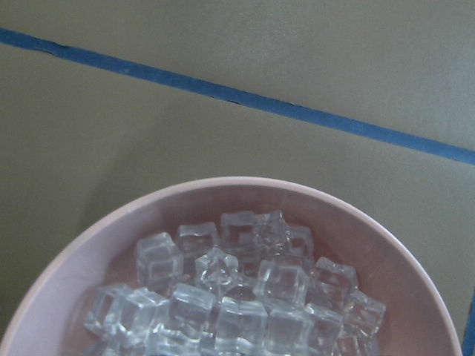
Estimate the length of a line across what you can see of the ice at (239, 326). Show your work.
Physical span: about 2.6 cm
Endpoints: (216, 323), (264, 330)
Span in the image = sqrt((264 - 216)^2 + (330 - 323)^2) = 49 px
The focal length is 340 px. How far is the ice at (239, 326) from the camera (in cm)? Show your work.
Depth = focal length * physical span / span in the image = 340 * 2.6 / 49 = 18.0 cm
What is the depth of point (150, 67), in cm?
23.9
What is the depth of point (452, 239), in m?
0.254
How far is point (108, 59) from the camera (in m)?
0.236
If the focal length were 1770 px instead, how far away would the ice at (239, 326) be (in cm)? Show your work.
Depth = focal length * physical span / span in the image = 1770 * 2.6 / 49 = 93.9 cm
